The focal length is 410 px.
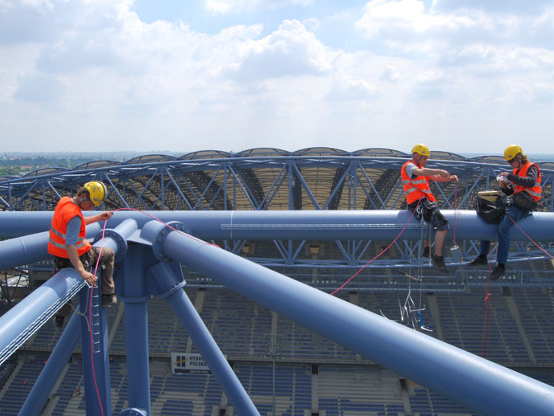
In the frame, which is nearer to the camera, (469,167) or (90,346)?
(90,346)

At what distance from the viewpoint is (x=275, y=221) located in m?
4.61

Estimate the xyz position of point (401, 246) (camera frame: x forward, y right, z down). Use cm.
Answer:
(2931, 874, 274)

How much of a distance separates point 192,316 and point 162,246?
2.97 feet

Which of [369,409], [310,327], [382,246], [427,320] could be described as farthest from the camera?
[382,246]

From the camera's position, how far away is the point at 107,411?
4.22 meters

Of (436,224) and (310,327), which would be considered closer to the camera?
(310,327)

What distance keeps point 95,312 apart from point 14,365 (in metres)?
27.3

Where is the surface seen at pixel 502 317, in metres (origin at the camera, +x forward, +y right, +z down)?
(27.96, 15.05, 7.32)

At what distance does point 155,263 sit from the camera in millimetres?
4362

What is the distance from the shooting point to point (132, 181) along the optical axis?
2822 cm

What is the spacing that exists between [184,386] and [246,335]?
501 centimetres

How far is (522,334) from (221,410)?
63.7 feet

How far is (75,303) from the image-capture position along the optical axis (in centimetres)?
2823

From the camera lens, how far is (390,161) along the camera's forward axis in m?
22.3

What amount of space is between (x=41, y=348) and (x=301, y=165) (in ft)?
65.8

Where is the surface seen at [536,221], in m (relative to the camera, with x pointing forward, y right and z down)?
(4.68, 2.90, 0.15)

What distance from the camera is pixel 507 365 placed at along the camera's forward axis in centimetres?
2489

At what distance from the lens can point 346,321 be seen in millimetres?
2208

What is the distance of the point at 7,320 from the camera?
2699mm

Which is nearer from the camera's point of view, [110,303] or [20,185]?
[110,303]

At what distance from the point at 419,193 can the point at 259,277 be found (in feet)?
10.7

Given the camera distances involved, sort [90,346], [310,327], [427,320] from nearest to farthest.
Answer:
[310,327] < [90,346] < [427,320]
